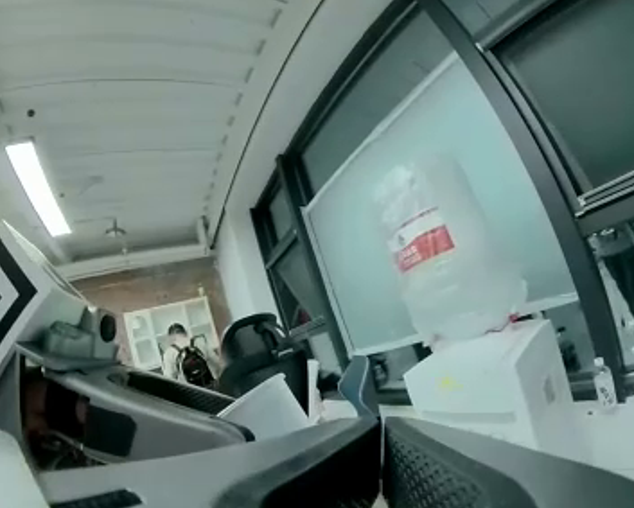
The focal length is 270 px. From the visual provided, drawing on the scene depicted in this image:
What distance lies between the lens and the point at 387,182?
0.615 m

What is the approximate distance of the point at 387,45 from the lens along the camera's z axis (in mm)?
1480

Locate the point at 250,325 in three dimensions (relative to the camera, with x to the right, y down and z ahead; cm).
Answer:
(-22.3, 23.0, 88.0)

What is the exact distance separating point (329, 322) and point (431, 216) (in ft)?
5.559

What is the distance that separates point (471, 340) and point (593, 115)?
1017 millimetres

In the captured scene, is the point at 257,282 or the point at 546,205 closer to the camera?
the point at 546,205

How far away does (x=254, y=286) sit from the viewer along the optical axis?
117.88 inches

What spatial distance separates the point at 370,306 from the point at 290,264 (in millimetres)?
1196

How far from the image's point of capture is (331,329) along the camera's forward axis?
2097 millimetres

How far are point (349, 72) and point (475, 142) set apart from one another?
44.04 inches

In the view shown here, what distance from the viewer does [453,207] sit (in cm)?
53.2

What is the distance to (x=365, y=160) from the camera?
5.442 ft

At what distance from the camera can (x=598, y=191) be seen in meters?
0.573

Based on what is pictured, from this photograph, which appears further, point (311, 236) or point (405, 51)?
point (311, 236)

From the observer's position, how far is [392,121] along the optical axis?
1425 millimetres

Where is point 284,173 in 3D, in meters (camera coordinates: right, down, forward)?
(-0.301, -0.726, 2.479)

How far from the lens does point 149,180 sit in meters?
2.614

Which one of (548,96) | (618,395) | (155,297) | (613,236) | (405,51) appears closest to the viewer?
(618,395)

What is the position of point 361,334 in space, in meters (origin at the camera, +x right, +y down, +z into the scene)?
(0.315, 0.591, 1.894)

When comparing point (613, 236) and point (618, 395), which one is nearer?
point (618, 395)

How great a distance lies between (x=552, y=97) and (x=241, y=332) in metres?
1.450

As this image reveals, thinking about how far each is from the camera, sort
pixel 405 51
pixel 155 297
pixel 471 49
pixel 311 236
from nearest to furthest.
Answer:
pixel 471 49
pixel 405 51
pixel 311 236
pixel 155 297

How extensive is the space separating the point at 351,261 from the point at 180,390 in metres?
1.732
